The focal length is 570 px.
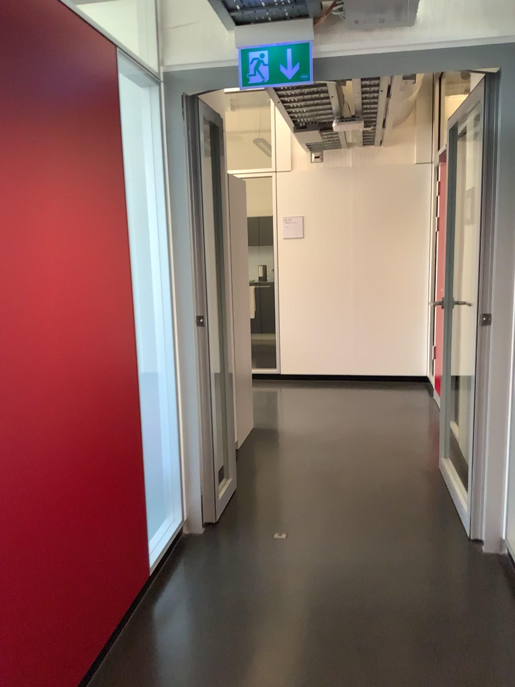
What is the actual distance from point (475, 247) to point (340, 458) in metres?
1.80

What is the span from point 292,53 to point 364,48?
297 mm

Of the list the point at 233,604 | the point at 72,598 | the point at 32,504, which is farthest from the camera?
the point at 233,604

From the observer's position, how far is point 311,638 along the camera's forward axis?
6.80 feet

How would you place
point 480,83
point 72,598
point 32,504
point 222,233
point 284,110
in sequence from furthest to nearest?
point 284,110, point 222,233, point 480,83, point 72,598, point 32,504

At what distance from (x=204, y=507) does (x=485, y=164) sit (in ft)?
6.86

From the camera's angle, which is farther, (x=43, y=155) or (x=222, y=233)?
(x=222, y=233)

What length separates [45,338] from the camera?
1617 millimetres

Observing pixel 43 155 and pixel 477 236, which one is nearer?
pixel 43 155

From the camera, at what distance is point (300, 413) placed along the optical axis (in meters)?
4.86

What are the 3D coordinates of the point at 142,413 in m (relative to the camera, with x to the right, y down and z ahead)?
(-0.49, 0.30, 2.38)

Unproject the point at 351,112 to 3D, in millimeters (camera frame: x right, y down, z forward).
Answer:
(619, -1525, 3811)

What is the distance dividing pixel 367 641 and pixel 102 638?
36.9 inches

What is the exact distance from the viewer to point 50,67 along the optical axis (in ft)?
5.37

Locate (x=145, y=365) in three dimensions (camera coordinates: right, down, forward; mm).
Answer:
(-517, 107, 2596)

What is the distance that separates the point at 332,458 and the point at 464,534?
116 centimetres

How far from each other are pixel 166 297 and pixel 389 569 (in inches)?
61.8

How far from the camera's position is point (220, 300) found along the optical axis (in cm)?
314

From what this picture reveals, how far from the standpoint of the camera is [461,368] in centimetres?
266

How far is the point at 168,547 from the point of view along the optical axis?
265cm

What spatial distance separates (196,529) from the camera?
287 centimetres

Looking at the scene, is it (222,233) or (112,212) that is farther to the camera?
(222,233)

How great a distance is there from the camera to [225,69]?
2475 millimetres
